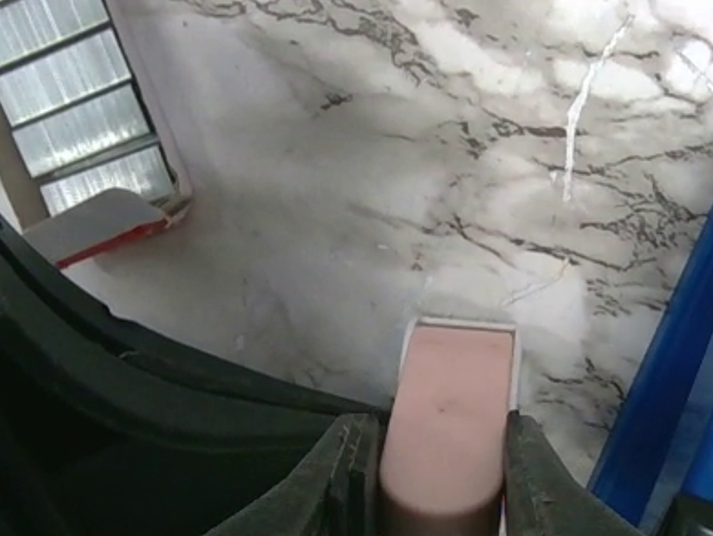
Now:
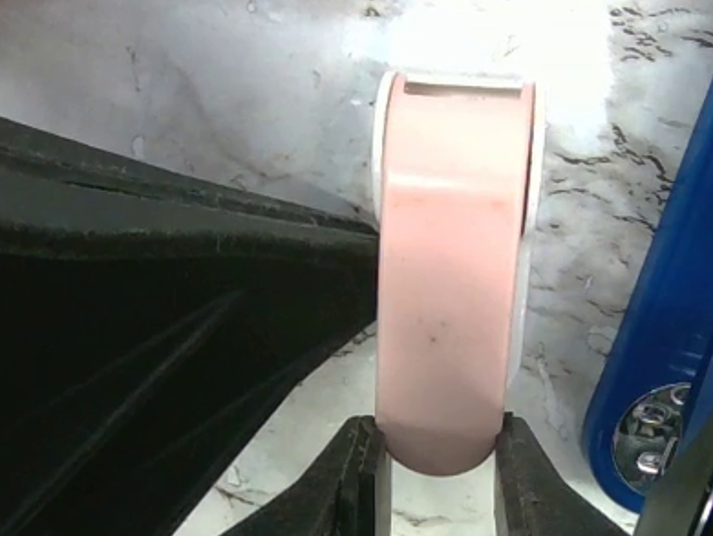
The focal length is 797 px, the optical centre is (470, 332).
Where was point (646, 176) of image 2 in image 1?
[609, 395]
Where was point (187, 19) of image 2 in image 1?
[286, 260]
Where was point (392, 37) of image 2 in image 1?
[429, 285]
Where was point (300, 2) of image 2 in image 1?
[366, 256]
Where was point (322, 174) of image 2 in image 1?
[370, 373]
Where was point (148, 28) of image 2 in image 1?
[259, 263]
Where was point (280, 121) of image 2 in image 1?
[344, 333]
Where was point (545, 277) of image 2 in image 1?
hidden
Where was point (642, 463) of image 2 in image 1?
out of view
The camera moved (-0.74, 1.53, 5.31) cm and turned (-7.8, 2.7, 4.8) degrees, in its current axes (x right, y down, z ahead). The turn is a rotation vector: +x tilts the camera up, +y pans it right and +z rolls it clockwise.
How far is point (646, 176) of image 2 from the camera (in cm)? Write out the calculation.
In image 1: (609, 395)
Lens distortion: small
Without the rotation = (609, 395) rotated by (7.8, -2.7, -4.8) degrees = (571, 276)
Disparity in y = 276 - 176 = 100 px
Pixels from centre = 276 - 332 = -56 px
Depth = (focal length × move down - pixels from centre × move ahead) / disparity = (797 × 1.53 - (-56) × 5.31) / 100 = (1219.41 - (-297.36)) / 100 = 1516.77 / 100 = 15.2 cm
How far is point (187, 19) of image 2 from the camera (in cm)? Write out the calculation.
In image 1: (286, 260)
Lens distortion: small
Without the rotation = (286, 260) rotated by (7.8, -2.7, -4.8) degrees = (231, 165)
Disparity in y = 165 - 19 = 146 px
Pixels from centre = 165 - 332 = -167 px
Depth = (focal length × move down - pixels from centre × move ahead) / disparity = (797 × 1.53 - (-167) × 5.31) / 146 = (1219.41 - (-886.77)) / 146 = 2106.18 / 146 = 14.4 cm
